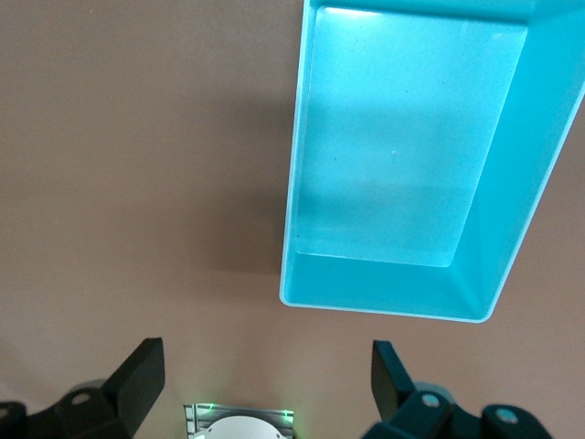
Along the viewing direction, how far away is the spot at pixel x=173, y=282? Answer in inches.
20.2

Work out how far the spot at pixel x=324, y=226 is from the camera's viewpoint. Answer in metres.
0.465

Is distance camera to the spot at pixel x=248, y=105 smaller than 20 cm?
nope

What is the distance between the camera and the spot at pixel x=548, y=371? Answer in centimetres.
56.7

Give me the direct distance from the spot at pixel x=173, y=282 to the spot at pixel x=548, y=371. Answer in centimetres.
61.0

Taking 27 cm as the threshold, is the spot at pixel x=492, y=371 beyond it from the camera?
yep

